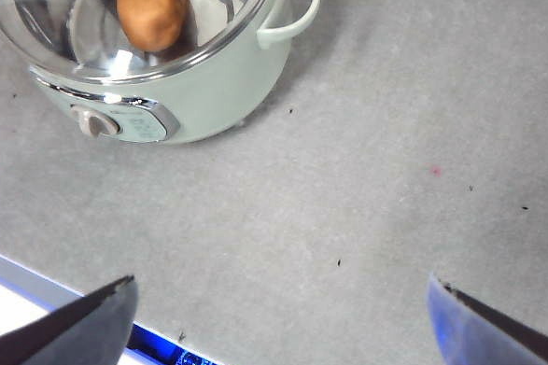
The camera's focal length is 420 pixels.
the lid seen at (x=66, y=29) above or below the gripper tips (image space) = above
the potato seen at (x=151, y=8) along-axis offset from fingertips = 10.9 inches
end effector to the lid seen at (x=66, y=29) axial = 12.0 inches
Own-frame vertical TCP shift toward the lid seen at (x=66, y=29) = up
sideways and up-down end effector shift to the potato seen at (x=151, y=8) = left: 4.6 inches, up: 3.9 inches
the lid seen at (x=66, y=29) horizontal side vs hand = left
